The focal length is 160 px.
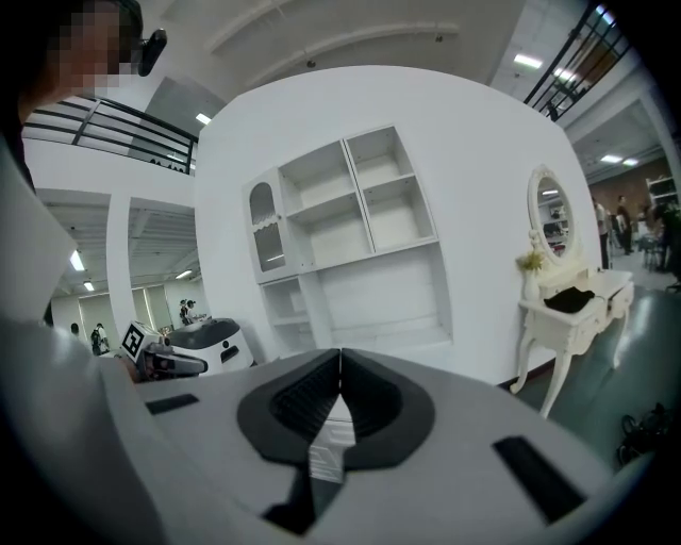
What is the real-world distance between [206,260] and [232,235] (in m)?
0.54

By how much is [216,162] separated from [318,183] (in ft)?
4.46

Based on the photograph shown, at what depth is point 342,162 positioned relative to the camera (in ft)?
2.93

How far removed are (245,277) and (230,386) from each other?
54.88 inches

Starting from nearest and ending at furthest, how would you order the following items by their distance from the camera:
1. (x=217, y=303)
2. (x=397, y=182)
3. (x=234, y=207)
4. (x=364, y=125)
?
(x=397, y=182)
(x=364, y=125)
(x=234, y=207)
(x=217, y=303)

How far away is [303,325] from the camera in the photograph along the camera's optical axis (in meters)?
1.12

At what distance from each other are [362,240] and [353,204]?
0.21 metres

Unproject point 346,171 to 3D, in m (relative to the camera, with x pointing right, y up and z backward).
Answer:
(0.045, 0.644, -0.934)

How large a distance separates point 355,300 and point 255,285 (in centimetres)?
79.3

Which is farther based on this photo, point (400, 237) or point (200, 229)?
point (200, 229)

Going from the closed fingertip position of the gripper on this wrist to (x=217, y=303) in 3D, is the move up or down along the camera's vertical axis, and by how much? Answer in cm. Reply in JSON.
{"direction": "down", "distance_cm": 27.9}

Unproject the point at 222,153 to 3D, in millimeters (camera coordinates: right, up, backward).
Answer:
(-1225, 1245, -1238)

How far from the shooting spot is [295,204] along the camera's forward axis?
3.065ft

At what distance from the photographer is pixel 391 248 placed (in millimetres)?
683

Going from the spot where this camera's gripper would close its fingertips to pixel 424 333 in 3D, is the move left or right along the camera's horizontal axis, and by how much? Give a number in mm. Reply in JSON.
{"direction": "right", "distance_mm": 483}

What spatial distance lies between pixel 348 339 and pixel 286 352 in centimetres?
41.6

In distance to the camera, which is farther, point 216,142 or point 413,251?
point 216,142

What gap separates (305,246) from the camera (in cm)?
96.6

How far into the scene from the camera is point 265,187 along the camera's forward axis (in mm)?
831

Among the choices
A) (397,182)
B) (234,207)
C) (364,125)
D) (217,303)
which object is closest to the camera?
(397,182)

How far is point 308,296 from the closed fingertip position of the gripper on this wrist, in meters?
0.77

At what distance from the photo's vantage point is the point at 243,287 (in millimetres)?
1249

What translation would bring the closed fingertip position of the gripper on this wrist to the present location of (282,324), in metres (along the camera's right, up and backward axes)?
(-0.329, -0.256, -0.789)

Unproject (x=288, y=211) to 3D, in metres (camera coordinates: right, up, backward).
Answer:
(-0.282, 0.339, -0.843)

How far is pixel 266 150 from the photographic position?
3.416ft

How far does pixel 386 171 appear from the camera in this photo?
872 millimetres

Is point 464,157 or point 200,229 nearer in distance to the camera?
point 464,157
